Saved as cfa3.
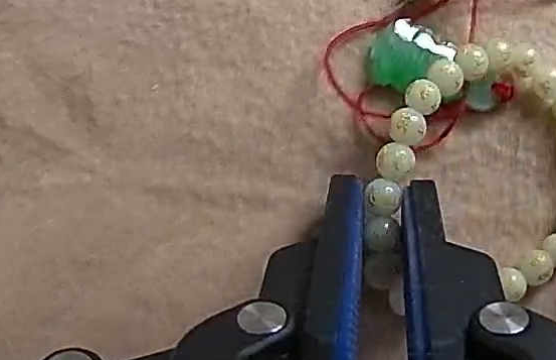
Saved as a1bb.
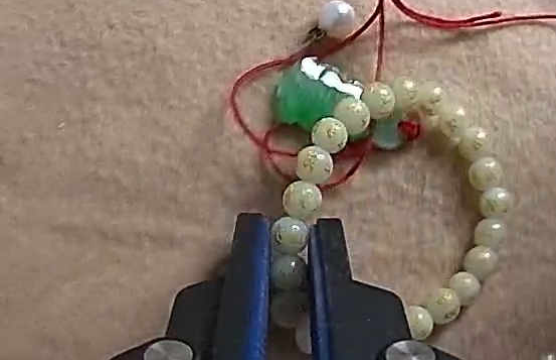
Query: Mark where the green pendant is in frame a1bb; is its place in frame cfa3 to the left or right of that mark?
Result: right
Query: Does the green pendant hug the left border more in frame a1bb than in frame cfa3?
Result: yes
